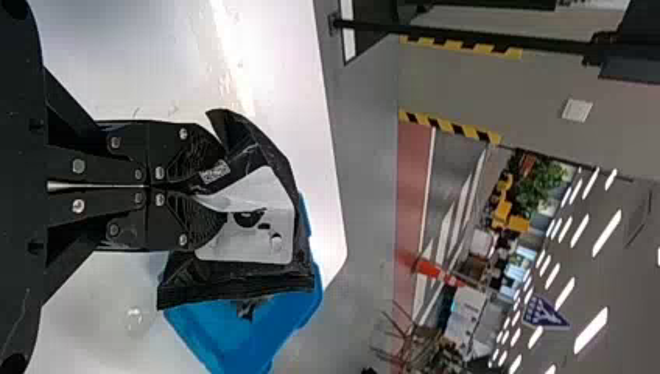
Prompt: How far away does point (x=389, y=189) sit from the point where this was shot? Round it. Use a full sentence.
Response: Along the camera's viewing axis, point (x=389, y=189) is 127 inches out.

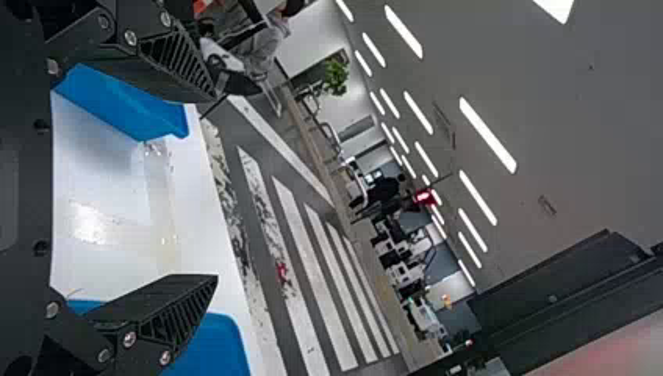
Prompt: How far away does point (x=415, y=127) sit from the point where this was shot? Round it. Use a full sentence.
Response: Along the camera's viewing axis, point (x=415, y=127) is 296 inches out.

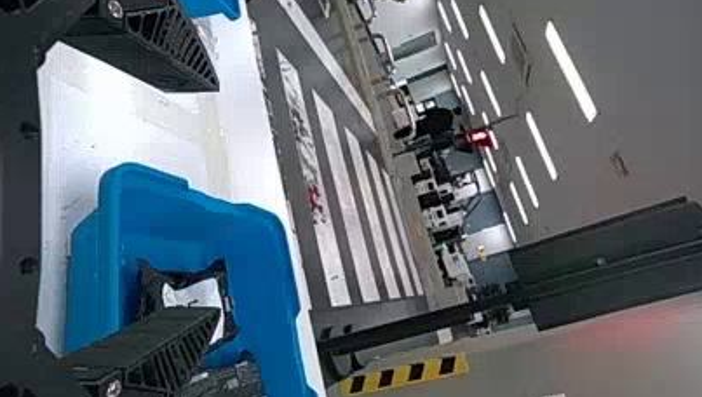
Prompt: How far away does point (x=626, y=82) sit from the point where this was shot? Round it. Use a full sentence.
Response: Along the camera's viewing axis, point (x=626, y=82) is 128 inches out.

